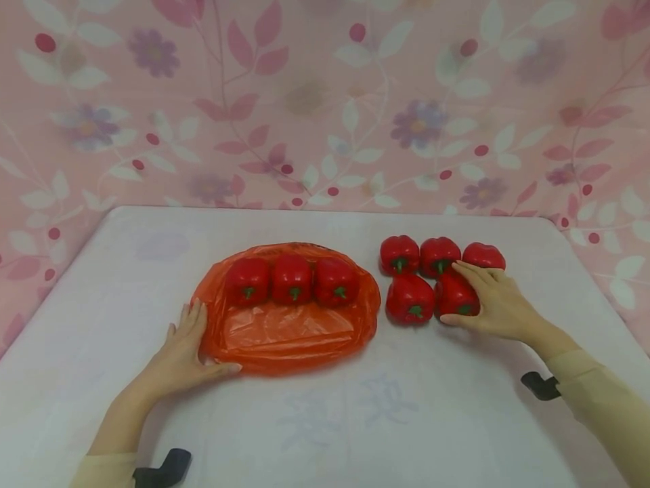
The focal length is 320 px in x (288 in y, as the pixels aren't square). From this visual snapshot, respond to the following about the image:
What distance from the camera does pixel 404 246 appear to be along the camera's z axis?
22.28 inches

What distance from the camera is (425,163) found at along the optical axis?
0.620m

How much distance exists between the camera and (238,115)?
54.2 cm

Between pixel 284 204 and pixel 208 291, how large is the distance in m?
0.282

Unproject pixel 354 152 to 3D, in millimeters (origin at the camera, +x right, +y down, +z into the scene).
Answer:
(57, -196, 610)

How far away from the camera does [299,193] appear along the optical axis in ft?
2.257

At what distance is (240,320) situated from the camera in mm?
527

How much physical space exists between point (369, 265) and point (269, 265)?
0.191m

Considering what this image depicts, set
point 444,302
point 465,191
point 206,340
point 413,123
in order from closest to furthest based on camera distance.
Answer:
point 206,340
point 444,302
point 413,123
point 465,191

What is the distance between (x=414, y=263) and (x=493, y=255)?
5.52 inches

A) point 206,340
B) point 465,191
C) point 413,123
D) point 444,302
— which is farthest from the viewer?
point 465,191

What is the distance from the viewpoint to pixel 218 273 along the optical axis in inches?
20.90

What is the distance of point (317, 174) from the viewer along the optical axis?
25.63 inches

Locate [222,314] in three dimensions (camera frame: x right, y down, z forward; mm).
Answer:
(-166, 126, 516)

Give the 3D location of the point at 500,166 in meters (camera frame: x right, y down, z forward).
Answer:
(0.348, -0.169, 0.623)

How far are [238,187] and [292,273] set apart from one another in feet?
0.927

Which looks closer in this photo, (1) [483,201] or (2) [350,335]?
(2) [350,335]

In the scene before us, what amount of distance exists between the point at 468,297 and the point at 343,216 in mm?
336

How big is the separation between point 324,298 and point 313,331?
61mm

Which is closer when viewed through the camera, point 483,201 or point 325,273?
point 325,273

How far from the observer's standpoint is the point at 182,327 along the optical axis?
0.481 m

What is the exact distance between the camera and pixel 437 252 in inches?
22.25

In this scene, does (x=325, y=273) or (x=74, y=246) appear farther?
(x=74, y=246)
